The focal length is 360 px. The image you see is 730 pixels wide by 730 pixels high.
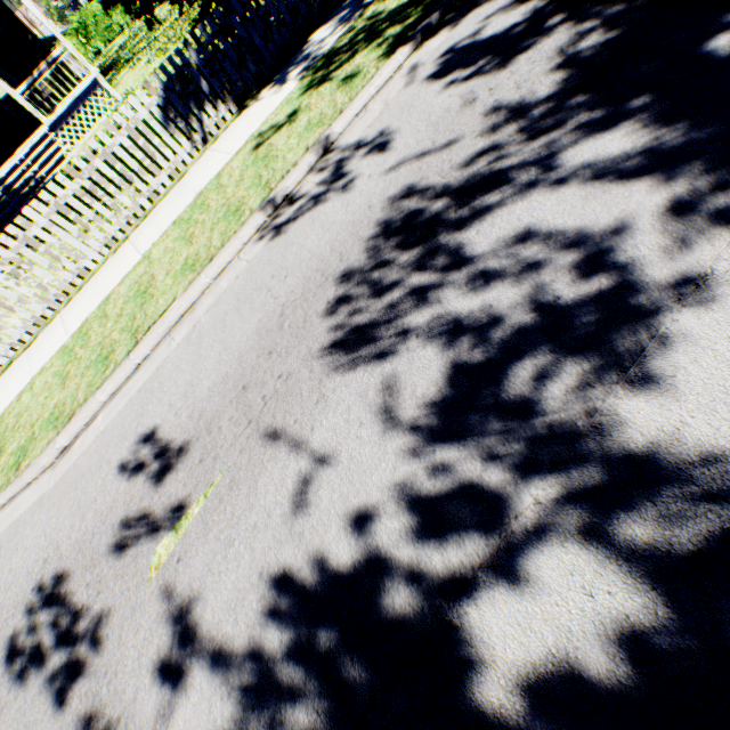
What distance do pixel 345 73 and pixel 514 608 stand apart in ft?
22.3

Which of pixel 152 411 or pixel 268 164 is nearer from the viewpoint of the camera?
pixel 152 411

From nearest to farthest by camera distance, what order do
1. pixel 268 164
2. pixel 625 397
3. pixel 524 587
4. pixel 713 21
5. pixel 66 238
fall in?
pixel 524 587, pixel 625 397, pixel 713 21, pixel 268 164, pixel 66 238

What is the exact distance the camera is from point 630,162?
2.69 meters

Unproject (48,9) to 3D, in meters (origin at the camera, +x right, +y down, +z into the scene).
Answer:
(-65.91, -73.98, 76.00)

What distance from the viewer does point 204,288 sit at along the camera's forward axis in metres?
4.72

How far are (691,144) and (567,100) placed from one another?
1201 mm

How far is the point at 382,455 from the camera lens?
8.36 ft

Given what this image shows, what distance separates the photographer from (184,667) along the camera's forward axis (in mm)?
2525

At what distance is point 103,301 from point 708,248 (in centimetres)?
725

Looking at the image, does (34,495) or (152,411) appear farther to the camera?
(34,495)

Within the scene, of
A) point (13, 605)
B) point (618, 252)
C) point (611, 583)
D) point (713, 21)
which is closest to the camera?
point (611, 583)

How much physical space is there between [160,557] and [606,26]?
6.30 metres

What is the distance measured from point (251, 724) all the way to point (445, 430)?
6.89ft

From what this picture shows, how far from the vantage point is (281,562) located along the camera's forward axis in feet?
8.34

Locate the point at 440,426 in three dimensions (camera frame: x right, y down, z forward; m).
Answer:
(0.51, 0.41, 2.45)

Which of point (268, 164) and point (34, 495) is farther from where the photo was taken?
point (268, 164)

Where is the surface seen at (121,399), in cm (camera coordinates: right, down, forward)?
(-300, 43, 450)

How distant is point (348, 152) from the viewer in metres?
4.66

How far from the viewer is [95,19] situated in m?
27.6

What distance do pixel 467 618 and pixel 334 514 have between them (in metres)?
1.00

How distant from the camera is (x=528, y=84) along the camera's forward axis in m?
3.62

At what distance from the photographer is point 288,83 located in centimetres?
645
